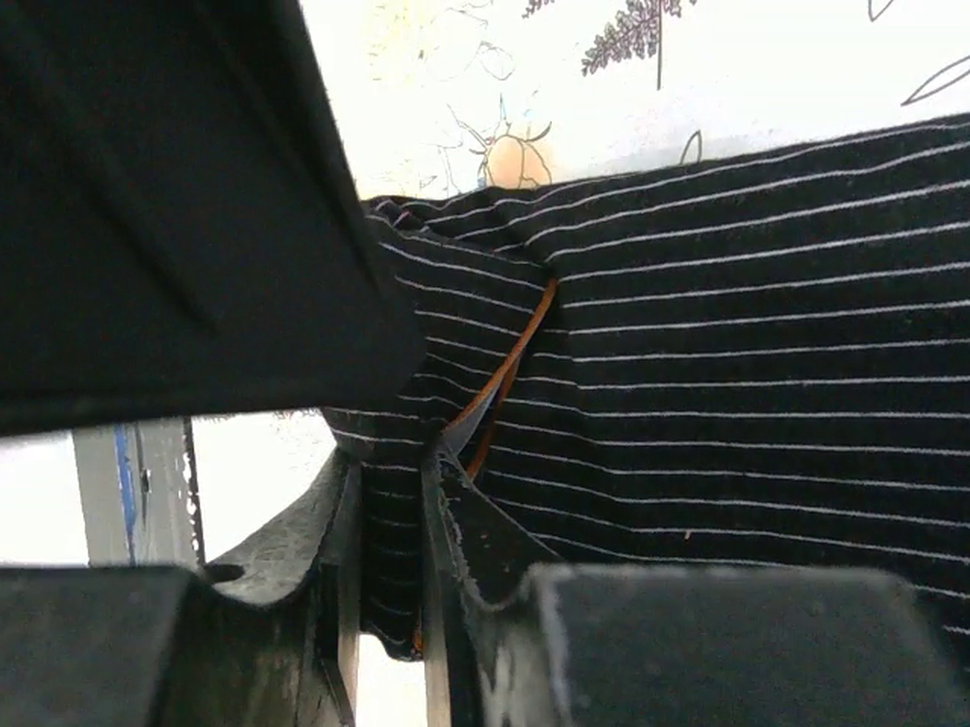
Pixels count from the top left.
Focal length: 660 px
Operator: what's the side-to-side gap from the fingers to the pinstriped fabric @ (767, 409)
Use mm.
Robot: right: 60
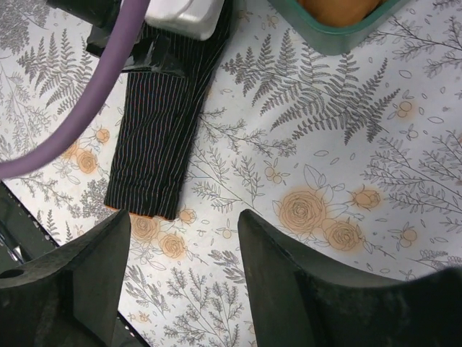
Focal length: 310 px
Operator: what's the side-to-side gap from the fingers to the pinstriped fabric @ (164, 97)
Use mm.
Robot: left: 22
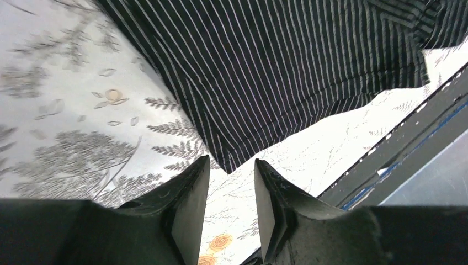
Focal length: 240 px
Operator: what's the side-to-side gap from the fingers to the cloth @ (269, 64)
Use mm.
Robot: right: 26
